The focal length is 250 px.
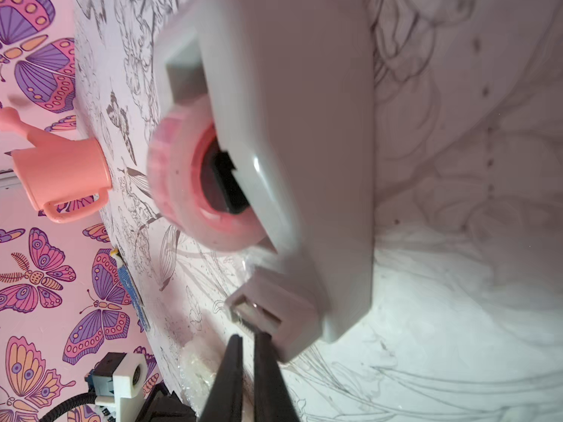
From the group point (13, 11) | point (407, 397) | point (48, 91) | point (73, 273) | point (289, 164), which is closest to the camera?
point (289, 164)

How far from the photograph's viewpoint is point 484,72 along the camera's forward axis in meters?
0.068

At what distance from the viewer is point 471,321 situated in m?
0.089

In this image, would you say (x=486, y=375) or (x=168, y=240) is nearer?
(x=486, y=375)

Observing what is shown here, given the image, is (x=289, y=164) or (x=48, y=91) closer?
(x=289, y=164)

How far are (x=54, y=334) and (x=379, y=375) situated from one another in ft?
2.890

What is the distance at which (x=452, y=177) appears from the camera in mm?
79

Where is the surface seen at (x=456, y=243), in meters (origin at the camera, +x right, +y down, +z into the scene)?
(0.052, 0.009, 0.084)

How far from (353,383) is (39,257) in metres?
0.875

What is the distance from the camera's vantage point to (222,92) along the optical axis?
5.9cm

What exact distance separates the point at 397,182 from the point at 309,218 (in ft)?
0.116

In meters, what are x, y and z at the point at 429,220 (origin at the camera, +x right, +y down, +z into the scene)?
(0.046, 0.003, 0.087)

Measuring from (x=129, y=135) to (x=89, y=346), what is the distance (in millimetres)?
720

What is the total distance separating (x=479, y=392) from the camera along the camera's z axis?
3.72 inches

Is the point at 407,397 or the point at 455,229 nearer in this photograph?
the point at 455,229

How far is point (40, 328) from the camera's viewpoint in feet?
2.008

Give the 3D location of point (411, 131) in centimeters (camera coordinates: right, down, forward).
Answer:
(3.9, -2.3, 8.2)

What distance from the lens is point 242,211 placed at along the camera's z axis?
0.079 metres

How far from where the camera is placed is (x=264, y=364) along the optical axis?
75mm

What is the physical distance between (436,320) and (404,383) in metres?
0.036

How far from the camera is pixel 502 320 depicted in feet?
0.273

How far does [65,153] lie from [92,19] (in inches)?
8.82

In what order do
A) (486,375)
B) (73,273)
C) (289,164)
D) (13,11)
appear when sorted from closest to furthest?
(289,164) → (486,375) → (13,11) → (73,273)
